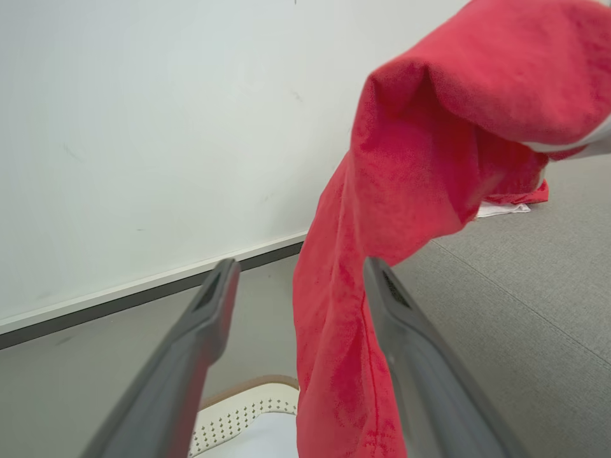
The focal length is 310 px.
distance from camera to pixel 10,390: 51 centimetres
estimated depth of pixel 382,30: 70 centimetres
pixel 520,293 depth value: 39 centimetres
pixel 241,324 camera distance: 69 centimetres
pixel 255,142 distance from lens: 67 centimetres
depth at pixel 18,416: 47 centimetres
depth of pixel 547,380: 35 centimetres
